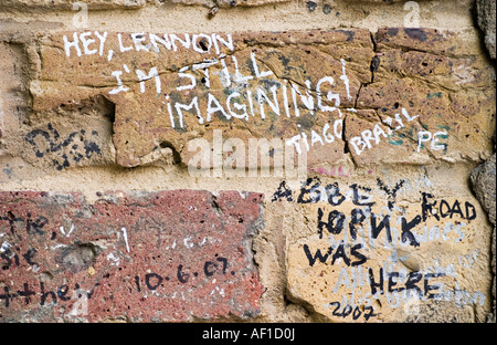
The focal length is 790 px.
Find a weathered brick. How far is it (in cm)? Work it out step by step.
Location: (270, 87)
Edges: (34, 81), (492, 104)
Apparent size = √((492 − 34)² + (104 − 81)²) = 459 px
Actual size ≈ 22.0 cm
Depth = focal length × actual size ÷ apparent size = 790 × 22.0 ÷ 459 = 37.9 cm
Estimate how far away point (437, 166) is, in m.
0.385
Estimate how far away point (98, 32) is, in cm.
37.3
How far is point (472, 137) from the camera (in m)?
0.383
